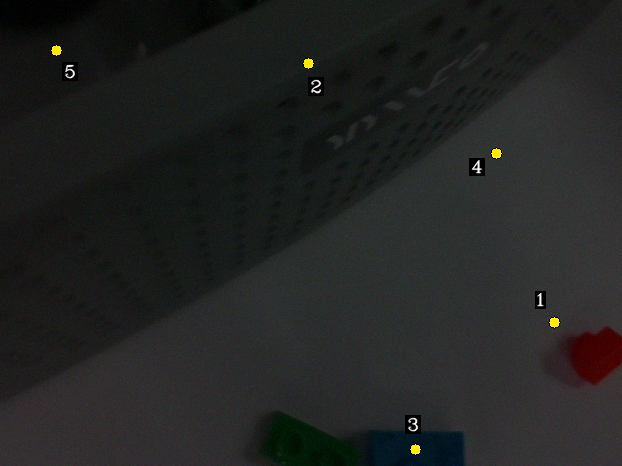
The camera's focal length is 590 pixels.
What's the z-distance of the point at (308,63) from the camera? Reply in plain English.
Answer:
That's 8.9 centimetres.
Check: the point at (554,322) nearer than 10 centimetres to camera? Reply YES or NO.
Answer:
NO
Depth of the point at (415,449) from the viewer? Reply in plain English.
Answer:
20.4 centimetres, roughly.
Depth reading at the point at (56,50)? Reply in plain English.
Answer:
Looks like 23.4 centimetres.
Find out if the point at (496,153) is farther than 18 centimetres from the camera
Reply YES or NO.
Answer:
YES
